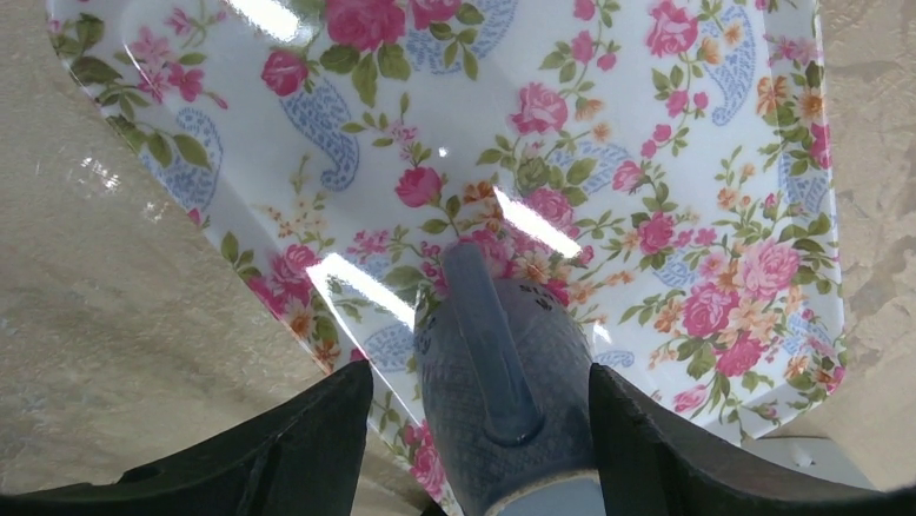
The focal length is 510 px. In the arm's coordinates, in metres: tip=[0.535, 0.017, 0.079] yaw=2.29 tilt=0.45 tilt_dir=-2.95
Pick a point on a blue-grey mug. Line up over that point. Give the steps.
Blue-grey mug: at (504, 425)
Going straight down, the gripper lands at: (479, 369)
Gap right in the image ~ 0.003 m
Gap up in the image ~ -0.008 m
Image right, in the arm's axes = (cos(yaw), sin(yaw)) = (cos(2.29), sin(2.29)) = (-0.659, 0.752)
Image up, in the arm's axes = (-sin(yaw), cos(yaw)) = (-0.752, -0.659)
Move = gap right * image right + gap up * image up = 0.003 * (-0.659, 0.752) + (-0.008) * (-0.752, -0.659) = (0.004, 0.008) m
Goal = tip + move = (0.535, 0.017) + (0.004, 0.008) = (0.539, 0.025) m
Length of the move = sqrt(0.004**2 + 0.008**2) = 0.009 m
Lined up before moving (within 0.02 m)? 0.009 < 0.02, so yes
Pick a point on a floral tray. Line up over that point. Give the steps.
Floral tray: at (719, 177)
Going straight down, the gripper lands at: (479, 369)
Gap right in the image ~ 0.112 m
Gap up in the image ~ 0.038 m
Image right, in the arm's axes = (cos(yaw), sin(yaw)) = (cos(2.29), sin(2.29)) = (-0.659, 0.752)
Image up, in the arm's axes = (-sin(yaw), cos(yaw)) = (-0.752, -0.659)
Move = gap right * image right + gap up * image up = 0.112 * (-0.659, 0.752) + 0.038 * (-0.752, -0.659) = (-0.102, 0.059) m
Goal = tip + move = (0.535, 0.017) + (-0.102, 0.059) = (0.433, 0.076) m
Length of the move = sqrt((-0.102)**2 + 0.059**2) = 0.118 m
Lined up before moving (within 0.02 m)? 0.118 >= 0.02, so no
